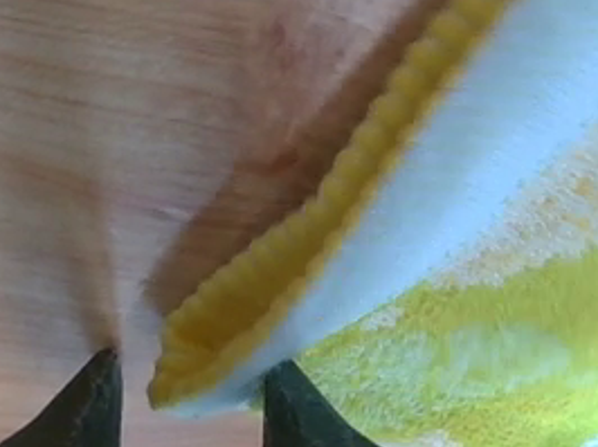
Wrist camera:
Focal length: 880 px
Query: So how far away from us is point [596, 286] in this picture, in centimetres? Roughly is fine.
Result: 15
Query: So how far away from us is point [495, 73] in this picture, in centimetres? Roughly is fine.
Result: 12
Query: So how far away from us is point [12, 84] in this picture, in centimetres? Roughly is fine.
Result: 11
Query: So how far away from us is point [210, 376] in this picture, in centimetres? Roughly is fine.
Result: 14
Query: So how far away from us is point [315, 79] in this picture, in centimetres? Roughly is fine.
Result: 11
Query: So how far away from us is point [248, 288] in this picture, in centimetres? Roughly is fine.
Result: 14
